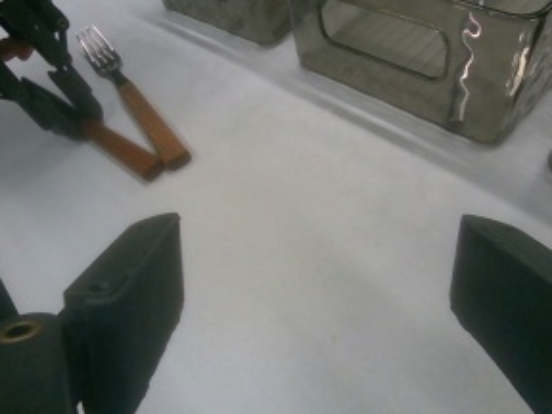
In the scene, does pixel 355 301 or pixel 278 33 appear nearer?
pixel 355 301

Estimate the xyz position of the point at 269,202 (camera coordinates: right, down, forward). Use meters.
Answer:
(-0.004, -0.003, 0.234)

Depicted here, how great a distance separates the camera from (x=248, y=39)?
0.329 metres

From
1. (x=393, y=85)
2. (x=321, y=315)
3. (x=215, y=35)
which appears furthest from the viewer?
(x=215, y=35)

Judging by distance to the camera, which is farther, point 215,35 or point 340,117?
point 215,35

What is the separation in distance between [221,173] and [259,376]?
0.123 metres

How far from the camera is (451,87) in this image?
8.24 inches

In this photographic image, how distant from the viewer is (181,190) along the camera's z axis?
0.253 metres

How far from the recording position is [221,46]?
1.103ft

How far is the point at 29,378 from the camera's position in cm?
5.3

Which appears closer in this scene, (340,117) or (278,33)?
(340,117)

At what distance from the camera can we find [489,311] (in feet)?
0.278

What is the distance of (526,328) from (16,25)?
310mm

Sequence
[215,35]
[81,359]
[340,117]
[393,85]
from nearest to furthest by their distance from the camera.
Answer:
1. [81,359]
2. [393,85]
3. [340,117]
4. [215,35]

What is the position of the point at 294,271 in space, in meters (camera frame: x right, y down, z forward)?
(0.009, 0.032, 0.205)

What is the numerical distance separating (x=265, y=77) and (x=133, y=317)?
25.8 centimetres

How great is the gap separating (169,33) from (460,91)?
261 millimetres

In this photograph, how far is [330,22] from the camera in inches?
9.68

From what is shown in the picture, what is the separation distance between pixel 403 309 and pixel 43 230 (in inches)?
8.53

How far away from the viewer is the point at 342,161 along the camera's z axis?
240 millimetres

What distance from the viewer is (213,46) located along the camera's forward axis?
13.33 inches

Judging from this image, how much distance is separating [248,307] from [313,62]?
0.569ft

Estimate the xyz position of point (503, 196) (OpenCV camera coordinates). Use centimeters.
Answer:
(11.2, -0.5, 20.4)
